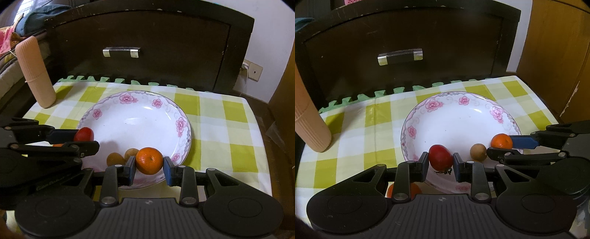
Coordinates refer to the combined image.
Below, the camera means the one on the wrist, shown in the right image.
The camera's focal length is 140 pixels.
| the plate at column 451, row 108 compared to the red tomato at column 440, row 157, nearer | The red tomato. |
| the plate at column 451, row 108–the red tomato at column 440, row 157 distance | 129 millimetres. |
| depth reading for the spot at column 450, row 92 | 249 millimetres. |
